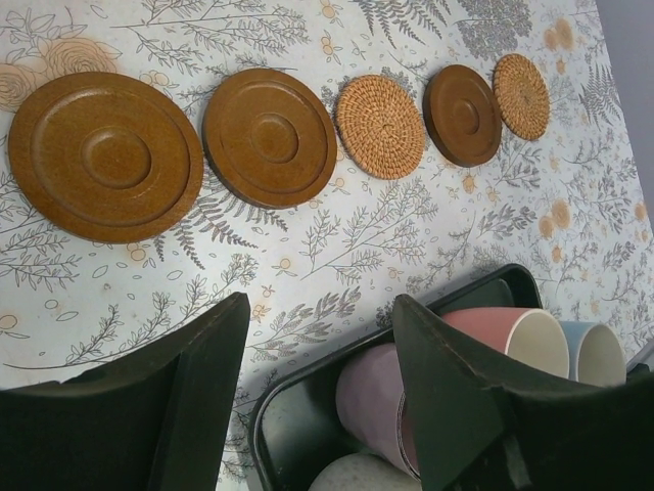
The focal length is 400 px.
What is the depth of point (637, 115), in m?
0.647
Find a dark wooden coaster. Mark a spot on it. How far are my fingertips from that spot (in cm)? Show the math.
Where the fingertips would meet: pixel (319, 300), depth: about 14.9 cm
Dark wooden coaster: pixel (105, 153), depth: about 25.1 cm
Ahead = object depth - fingertip depth = 25.1 - 14.9 = 10.2 cm
Right of the fingertips: about -13.9 cm
Down from the fingertips: about -8.0 cm
Total distance = sqrt(ahead^2 + right^2 + down^2) = sqrt(10.2^2 + (-13.9)^2 + (-8.0)^2) = 19.0 cm
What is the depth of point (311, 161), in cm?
32.2
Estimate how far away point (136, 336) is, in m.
0.256
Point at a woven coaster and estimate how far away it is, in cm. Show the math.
Position in the image: (521, 91)
Opposite edges: (510, 54), (535, 138)
Span in pixels = sqrt((535 - 510)^2 + (138 - 54)^2) = 88 px
Physical span: about 10.7 cm
Depth = focal length * physical span / span in pixels = 400 * 10.7 / 88 = 48.6 cm
